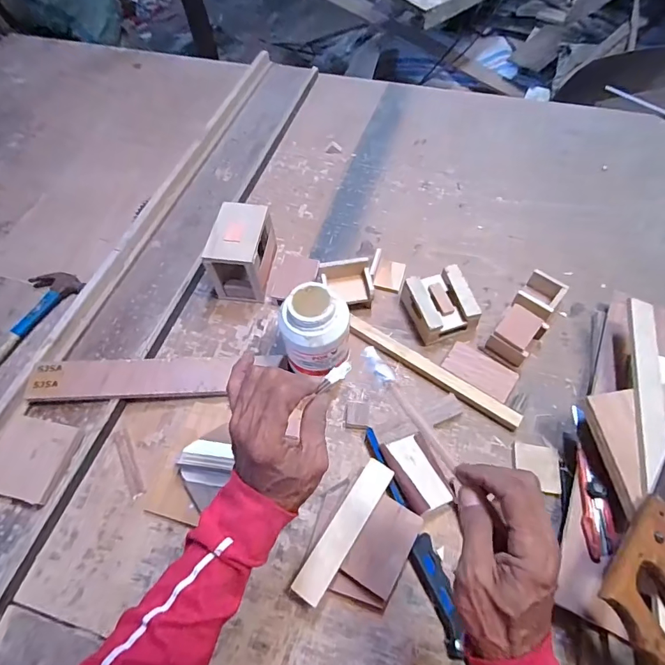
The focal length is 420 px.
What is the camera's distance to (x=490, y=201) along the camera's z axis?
0.83 meters

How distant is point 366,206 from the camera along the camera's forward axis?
846 millimetres

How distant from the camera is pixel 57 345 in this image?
0.68 metres

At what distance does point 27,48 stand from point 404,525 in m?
1.53

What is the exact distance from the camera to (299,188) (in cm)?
87.4

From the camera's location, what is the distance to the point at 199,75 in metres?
1.14

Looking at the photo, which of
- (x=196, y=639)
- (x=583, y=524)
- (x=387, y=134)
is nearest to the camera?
(x=196, y=639)

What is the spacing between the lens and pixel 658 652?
38.9 cm

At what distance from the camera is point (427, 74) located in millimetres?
1581

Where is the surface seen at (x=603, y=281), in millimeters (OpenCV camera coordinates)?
(475, -91, 727)

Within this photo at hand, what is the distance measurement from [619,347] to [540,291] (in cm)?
14.3

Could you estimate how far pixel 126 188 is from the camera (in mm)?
867

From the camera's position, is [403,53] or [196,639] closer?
[196,639]

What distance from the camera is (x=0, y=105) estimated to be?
102.7 centimetres

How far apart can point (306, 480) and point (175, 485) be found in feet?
1.06

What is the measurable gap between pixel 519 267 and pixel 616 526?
1.406 ft

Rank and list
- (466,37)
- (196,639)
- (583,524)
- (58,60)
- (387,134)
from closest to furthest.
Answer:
(196,639)
(583,524)
(387,134)
(58,60)
(466,37)

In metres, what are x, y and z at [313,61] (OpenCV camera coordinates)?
(-0.108, -1.598, 2.440)

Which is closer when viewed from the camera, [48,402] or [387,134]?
[48,402]

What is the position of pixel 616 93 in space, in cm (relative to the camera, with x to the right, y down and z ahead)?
(67.7, -57.0, 97.4)

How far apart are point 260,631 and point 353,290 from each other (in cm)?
47.8

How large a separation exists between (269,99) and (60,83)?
0.56 metres

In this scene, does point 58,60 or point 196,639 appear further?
point 58,60
